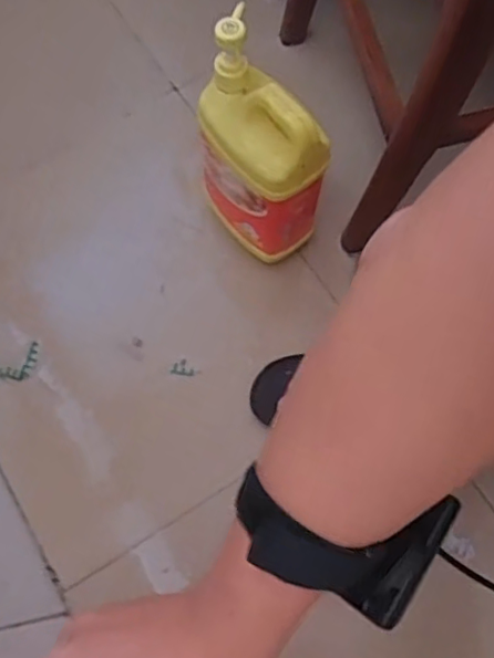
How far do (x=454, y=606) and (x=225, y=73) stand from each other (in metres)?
0.595

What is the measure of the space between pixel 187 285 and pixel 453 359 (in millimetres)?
601

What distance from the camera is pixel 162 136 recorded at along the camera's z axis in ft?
3.038

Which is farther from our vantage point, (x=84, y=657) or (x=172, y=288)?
(x=172, y=288)

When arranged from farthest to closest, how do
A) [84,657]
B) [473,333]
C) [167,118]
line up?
[167,118] → [84,657] → [473,333]

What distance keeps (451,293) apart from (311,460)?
0.273 ft

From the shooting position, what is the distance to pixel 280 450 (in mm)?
268

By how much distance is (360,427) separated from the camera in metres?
0.249

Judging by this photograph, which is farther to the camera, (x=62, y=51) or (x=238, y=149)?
(x=62, y=51)

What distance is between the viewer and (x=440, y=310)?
230mm

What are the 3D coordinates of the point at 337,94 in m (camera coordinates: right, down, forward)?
(0.133, -0.348, 1.003)

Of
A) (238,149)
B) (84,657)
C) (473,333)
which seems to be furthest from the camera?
(238,149)

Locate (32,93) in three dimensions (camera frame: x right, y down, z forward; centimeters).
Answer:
(-38.1, -41.9, 117.6)

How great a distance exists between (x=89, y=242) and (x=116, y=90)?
0.247m

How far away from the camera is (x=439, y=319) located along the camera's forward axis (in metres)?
0.230

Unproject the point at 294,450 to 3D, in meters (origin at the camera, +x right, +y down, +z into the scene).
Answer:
(0.019, 0.049, 0.263)

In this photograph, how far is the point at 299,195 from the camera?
0.695m

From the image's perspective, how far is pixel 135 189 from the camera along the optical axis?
2.815 feet

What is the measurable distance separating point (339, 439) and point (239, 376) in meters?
0.527

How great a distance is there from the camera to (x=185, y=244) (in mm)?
831

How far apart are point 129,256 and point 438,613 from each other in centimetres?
54.2

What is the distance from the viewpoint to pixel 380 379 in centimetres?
24.3
